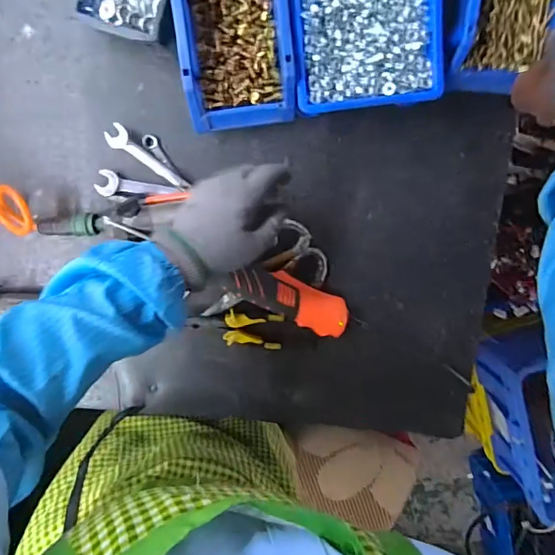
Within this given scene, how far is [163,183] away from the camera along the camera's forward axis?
1.677ft

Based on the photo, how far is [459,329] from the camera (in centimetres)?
56.0

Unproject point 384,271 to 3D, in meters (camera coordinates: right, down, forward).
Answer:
(0.131, -0.010, 0.552)

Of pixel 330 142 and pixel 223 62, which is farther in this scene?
pixel 330 142

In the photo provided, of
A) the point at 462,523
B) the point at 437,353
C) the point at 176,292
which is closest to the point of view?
the point at 176,292

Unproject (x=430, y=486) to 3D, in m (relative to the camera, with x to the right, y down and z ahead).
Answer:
(0.527, 0.727, 1.592)

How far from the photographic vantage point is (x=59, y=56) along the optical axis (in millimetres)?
473

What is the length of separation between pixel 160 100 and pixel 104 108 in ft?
0.236

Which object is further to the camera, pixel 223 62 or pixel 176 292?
pixel 223 62

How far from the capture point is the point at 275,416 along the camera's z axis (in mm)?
602

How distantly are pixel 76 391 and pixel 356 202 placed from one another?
1.233 ft

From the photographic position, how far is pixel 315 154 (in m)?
0.514

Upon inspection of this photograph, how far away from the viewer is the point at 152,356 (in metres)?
0.577

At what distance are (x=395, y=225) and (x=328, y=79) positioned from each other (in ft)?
0.636

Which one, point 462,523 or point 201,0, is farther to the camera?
point 462,523

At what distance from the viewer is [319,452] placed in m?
0.876

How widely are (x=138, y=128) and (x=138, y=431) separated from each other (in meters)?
0.460

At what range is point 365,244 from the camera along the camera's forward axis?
544 millimetres

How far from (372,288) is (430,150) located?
179 mm

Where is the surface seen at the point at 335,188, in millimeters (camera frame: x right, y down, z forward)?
(68, -111, 527)

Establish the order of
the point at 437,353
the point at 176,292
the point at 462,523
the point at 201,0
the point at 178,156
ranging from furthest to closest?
the point at 462,523 > the point at 437,353 > the point at 178,156 > the point at 201,0 > the point at 176,292

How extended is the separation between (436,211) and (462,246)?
0.054m

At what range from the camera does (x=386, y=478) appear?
0.894 meters
